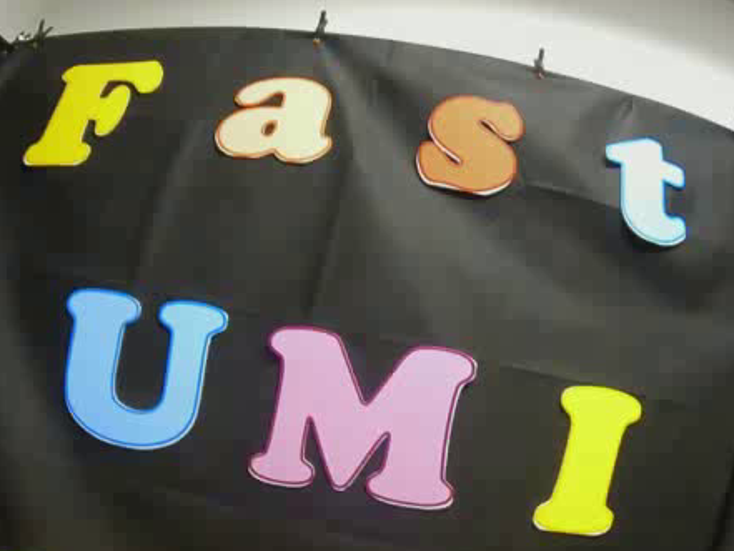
Relative to the camera, the spot at pixel (x=22, y=481) sits at a depth of 0.845 m.
As the crow flies, the spot at pixel (x=207, y=242) to the spot at pixel (x=358, y=363) is 0.386 m.
From where the picture was taken, the spot at pixel (x=358, y=363) is about 0.911 m away.
Along the camera's viewing axis, the spot at pixel (x=353, y=357) is 0.915 m out.
The spot at pixel (x=95, y=360) has a depth from the camera of 0.931 m.
